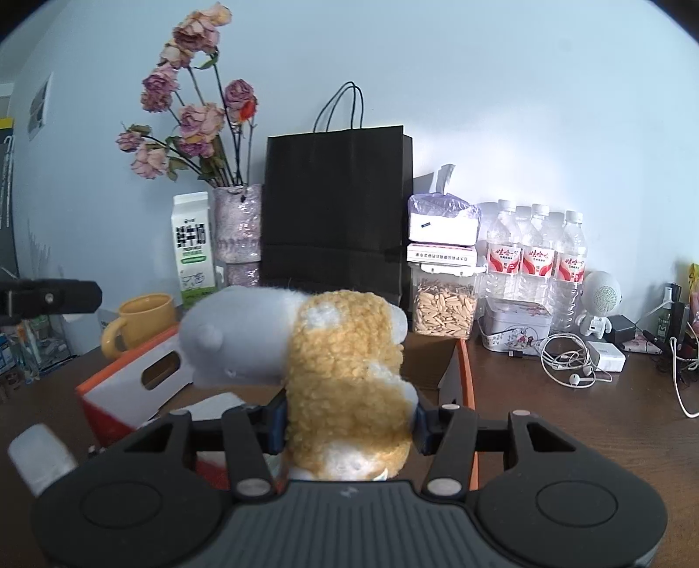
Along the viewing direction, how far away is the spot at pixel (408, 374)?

around 0.368m

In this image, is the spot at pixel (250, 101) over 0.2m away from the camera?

yes

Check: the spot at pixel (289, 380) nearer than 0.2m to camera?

yes

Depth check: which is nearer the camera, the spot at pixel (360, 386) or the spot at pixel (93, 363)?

the spot at pixel (360, 386)

